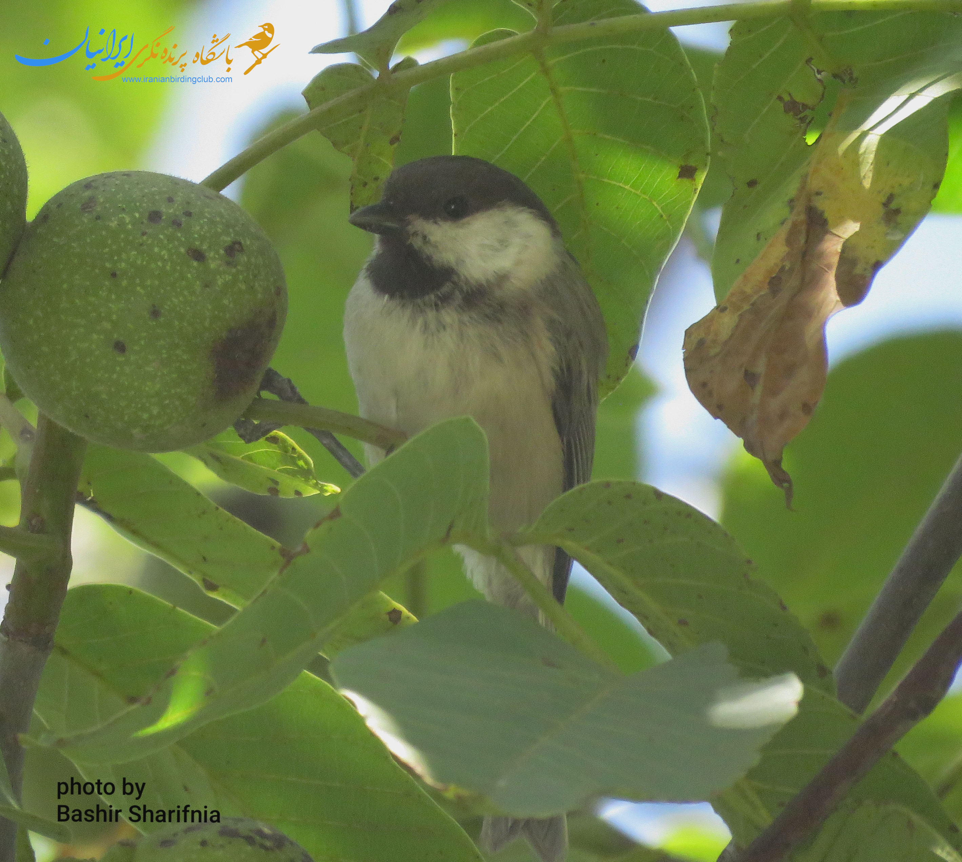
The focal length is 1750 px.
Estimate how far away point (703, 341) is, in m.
0.311
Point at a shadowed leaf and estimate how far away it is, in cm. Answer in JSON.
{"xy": [558, 713], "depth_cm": 23.9}
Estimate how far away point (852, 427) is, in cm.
40.2
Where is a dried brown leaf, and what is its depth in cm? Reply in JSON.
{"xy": [805, 288], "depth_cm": 30.8}
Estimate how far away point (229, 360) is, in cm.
28.6
